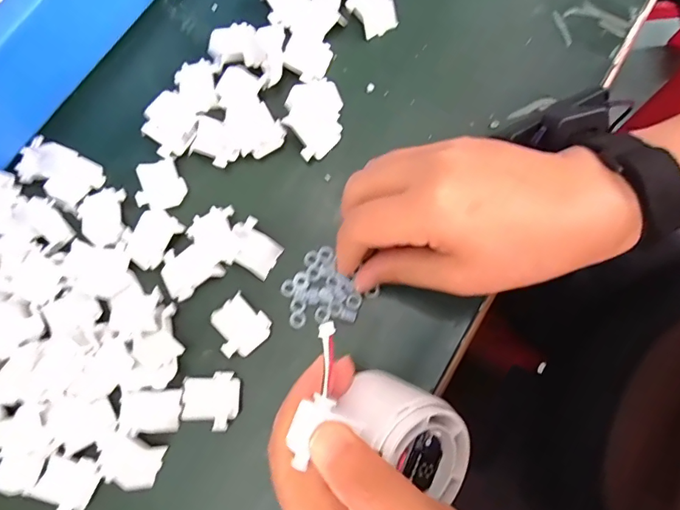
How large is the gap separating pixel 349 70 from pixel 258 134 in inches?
3.00

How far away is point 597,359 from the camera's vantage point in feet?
1.299

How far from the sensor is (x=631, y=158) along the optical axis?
21.4 cm

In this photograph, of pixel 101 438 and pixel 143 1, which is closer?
pixel 101 438

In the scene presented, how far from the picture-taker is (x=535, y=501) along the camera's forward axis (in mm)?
379

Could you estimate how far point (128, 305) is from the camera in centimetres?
28.2

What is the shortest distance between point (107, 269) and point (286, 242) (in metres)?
0.111

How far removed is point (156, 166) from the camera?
299mm

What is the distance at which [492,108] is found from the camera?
30.2 cm

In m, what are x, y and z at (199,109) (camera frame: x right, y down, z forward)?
(-0.092, -0.096, 0.310)

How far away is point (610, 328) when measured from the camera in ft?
1.285

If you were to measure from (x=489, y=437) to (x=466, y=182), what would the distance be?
28.4cm

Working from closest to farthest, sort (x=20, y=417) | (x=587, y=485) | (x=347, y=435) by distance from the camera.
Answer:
(x=347, y=435) → (x=20, y=417) → (x=587, y=485)

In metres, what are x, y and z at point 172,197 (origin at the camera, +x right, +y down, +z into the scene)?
(-0.106, -0.036, 0.297)

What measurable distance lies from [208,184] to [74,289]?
0.103 meters

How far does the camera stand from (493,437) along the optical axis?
40.5 centimetres

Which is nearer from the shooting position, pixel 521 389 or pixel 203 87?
pixel 203 87

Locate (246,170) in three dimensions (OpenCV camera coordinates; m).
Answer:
(-0.060, -0.054, 0.299)

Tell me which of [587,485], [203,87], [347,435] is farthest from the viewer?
[587,485]

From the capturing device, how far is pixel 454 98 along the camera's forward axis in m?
0.307

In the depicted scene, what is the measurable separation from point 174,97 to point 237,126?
0.047m

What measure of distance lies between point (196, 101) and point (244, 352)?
16.6 cm

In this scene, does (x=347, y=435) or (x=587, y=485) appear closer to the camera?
(x=347, y=435)
